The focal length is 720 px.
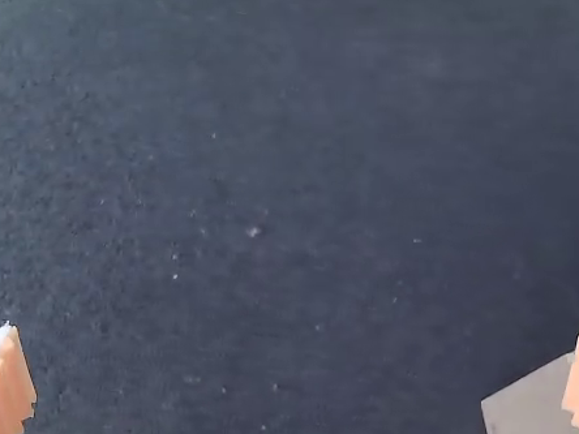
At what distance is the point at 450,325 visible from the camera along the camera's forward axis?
281 millimetres

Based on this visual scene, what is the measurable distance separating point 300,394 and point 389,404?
3.4 cm

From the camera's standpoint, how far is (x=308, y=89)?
1.059ft

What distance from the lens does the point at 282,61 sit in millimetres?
329

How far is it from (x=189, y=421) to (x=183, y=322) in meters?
0.039

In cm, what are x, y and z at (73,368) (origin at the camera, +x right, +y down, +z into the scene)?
(-8.5, 5.9, 26.6)

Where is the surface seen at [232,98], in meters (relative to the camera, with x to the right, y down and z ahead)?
(-0.025, -0.053, 0.319)

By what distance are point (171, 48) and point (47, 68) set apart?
6.1cm

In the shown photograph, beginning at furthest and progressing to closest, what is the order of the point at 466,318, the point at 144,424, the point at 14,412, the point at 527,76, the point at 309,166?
1. the point at 527,76
2. the point at 309,166
3. the point at 466,318
4. the point at 144,424
5. the point at 14,412

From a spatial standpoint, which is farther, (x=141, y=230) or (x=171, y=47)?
(x=171, y=47)

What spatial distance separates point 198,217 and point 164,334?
51mm

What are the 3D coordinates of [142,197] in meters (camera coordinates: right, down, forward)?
(-0.061, -0.008, 0.297)

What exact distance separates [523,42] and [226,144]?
0.162 meters

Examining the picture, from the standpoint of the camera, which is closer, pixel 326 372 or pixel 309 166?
pixel 326 372

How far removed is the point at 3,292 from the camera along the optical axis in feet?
0.906

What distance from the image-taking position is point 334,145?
0.312 metres

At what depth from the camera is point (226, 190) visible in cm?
30.0

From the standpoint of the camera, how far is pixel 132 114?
0.313m

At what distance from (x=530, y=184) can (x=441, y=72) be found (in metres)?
0.069

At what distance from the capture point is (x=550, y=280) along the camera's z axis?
291 millimetres

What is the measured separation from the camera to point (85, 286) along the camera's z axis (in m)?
0.280

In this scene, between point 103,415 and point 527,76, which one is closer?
point 103,415

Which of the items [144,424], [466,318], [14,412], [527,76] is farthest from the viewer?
[527,76]
